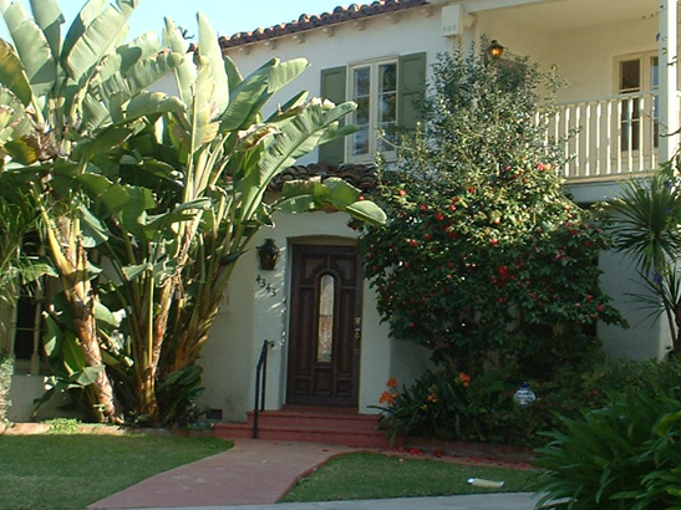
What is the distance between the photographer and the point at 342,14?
19.4 m

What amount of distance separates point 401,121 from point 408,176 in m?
3.07

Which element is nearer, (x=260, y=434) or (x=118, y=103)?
(x=118, y=103)

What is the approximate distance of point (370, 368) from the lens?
654 inches

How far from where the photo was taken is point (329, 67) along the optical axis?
19.9 metres

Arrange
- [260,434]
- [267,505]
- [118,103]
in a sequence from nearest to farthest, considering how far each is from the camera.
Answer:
1. [267,505]
2. [118,103]
3. [260,434]

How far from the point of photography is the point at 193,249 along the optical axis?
616 inches

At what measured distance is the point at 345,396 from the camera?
681 inches

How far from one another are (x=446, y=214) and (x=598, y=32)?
5.50 meters

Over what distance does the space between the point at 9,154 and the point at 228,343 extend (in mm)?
5347

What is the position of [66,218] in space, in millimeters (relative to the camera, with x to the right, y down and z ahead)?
(-3204, -435, 14417)

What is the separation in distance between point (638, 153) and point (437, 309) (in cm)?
393

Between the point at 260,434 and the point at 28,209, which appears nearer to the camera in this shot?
the point at 28,209

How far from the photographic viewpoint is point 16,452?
1275 centimetres

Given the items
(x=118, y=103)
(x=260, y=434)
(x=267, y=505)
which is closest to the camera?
(x=267, y=505)

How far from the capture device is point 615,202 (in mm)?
14850

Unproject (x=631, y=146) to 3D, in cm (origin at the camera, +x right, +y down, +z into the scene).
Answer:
(410, -153, 1687)

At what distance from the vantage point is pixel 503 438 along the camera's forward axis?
48.1ft

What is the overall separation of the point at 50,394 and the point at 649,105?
8.99 meters

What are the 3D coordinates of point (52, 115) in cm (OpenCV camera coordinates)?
(-331, -162, 1413)

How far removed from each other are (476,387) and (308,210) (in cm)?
313

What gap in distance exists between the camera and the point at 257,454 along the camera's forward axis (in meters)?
14.2

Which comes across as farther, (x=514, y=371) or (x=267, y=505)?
(x=514, y=371)
